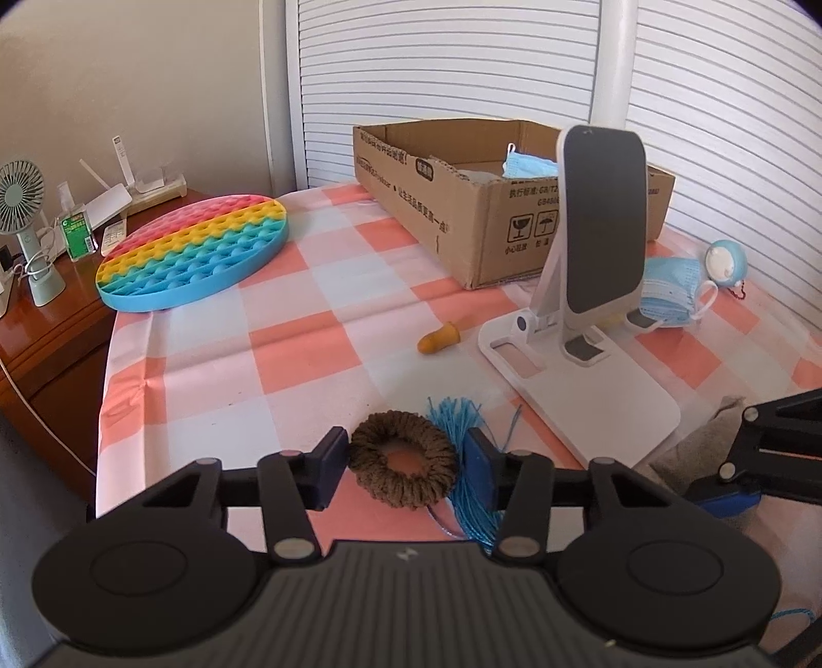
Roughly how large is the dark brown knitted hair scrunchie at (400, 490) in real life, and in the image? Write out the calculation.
Real size ≈ 4.0 cm
Edge pixels: (350, 457), (456, 461)
Size in pixels = √((456 - 350)² + (461 - 457)²) = 106 px
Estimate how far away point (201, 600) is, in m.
0.043
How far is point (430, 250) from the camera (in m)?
0.283
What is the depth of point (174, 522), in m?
0.060
